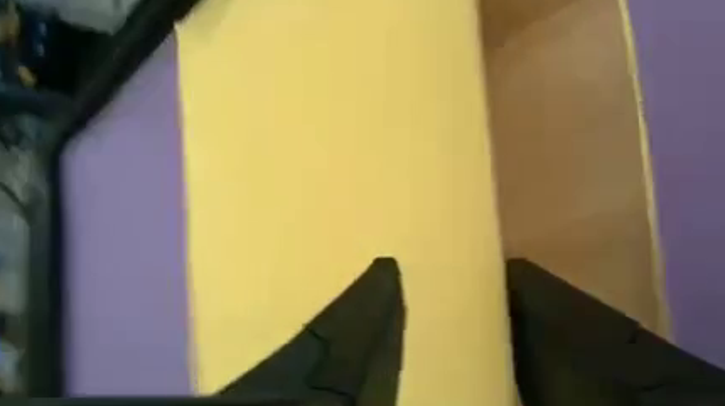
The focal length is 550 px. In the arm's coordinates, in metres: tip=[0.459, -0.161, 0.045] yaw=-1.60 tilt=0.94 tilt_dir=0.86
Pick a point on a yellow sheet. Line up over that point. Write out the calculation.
Yellow sheet: pixel (339, 169)
Where the gripper would land: (583, 285)
Offset right in the image ≈ -0.096 m
Offset up in the image ≈ 0.044 m
Image right, in the arm's axes = (cos(yaw), sin(yaw)) = (cos(-1.60), sin(-1.60)) = (-0.029, -1.000)
Image up, in the arm's axes = (-sin(yaw), cos(yaw)) = (1.000, -0.029)
Move = offset right × image right + offset up × image up = -0.096 × (-0.029, -1.000) + 0.044 × (1.000, -0.029) = (0.047, 0.095) m
New position = tip + move = (0.459, -0.161) + (0.047, 0.095) = (0.506, -0.066) m
Distance to move = √(0.047² + 0.095²) = 0.106 m
Lined up to begin with (within 0.02 m)? 0.106 ≥ 0.02, so no
